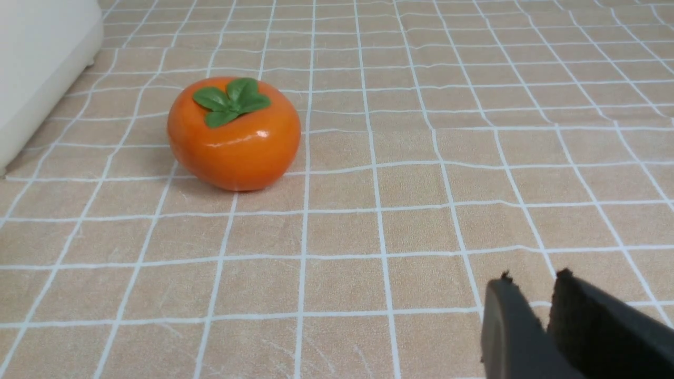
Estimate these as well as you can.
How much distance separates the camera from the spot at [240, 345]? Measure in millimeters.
238mm.
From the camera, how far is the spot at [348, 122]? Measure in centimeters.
38.4cm.
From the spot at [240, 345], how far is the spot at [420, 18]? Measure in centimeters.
42.5cm.
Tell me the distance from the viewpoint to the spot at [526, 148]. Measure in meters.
0.355m.
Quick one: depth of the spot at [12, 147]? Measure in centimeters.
32.5cm.
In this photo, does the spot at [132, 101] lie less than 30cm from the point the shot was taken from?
No.
